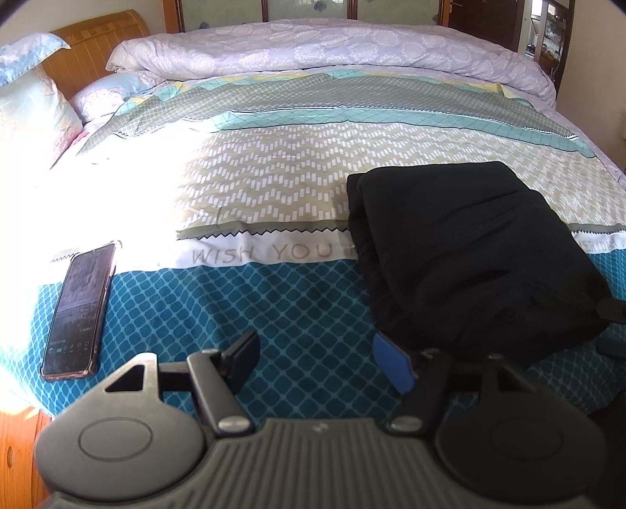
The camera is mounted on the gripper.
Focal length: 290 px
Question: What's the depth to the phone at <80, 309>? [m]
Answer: 0.209

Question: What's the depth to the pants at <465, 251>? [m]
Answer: 0.164

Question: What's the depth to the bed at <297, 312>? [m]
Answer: 0.217

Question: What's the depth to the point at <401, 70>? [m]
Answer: 0.797

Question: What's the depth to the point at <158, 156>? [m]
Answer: 0.407

